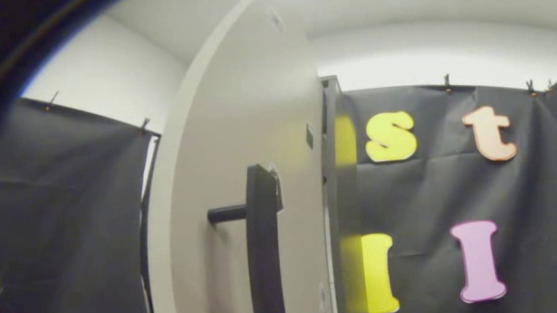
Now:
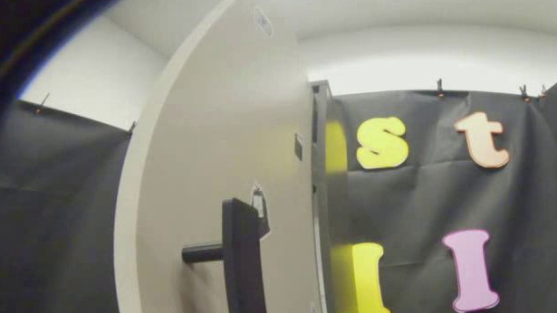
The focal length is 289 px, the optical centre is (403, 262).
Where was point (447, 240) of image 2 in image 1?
[455, 231]
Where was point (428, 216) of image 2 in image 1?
[436, 208]
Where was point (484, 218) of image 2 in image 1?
[491, 210]
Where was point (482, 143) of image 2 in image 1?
[489, 136]
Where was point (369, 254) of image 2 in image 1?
[379, 245]
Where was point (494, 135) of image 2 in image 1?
[501, 128]
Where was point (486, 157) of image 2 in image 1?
[493, 151]
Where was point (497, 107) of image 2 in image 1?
[504, 101]
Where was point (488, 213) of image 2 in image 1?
[495, 205]
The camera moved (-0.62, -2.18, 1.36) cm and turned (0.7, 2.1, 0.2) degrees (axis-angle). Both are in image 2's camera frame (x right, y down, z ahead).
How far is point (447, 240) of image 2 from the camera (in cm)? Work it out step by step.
Same point in image 1: (455, 231)
Lens distortion: small
With the camera's turn undone = (455, 231) rotated by (-0.7, -2.1, -0.2) degrees = (444, 235)
Disparity in y = 235 - 240 = -5 px, too small to triangulate
Depth by eye ≈ 92.1 cm
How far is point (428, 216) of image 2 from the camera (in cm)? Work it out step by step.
Same point in image 1: (436, 208)
Lens distortion: too large to triangulate
Depth by eye ≈ 95.1 cm
